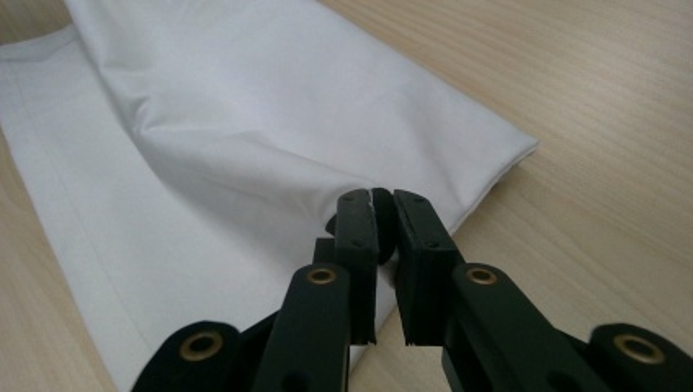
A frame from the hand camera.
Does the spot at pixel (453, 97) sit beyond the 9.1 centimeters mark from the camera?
yes
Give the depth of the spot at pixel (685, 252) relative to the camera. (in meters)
0.153 meters
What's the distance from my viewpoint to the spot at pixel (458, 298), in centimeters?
6.8 centimeters
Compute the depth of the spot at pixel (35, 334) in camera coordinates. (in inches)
6.4 inches
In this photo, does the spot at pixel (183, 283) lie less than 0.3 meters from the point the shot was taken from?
yes
